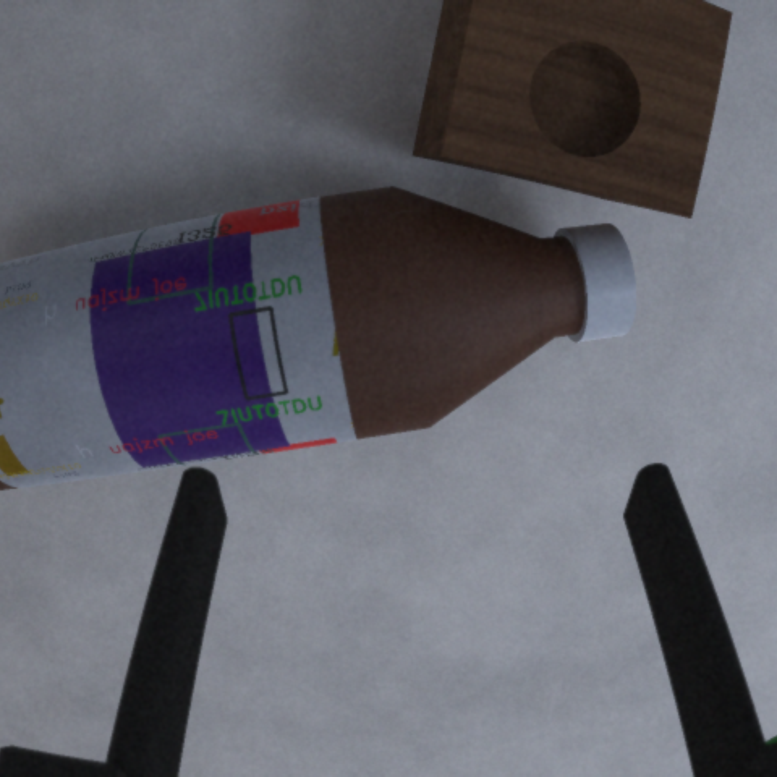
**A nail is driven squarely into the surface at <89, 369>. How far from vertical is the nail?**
10°

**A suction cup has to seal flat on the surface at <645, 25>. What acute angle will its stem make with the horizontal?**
90°

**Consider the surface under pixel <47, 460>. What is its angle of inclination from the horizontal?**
31°

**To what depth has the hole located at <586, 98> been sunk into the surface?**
1.0cm

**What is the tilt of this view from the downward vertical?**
20°

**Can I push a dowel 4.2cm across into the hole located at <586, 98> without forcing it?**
No

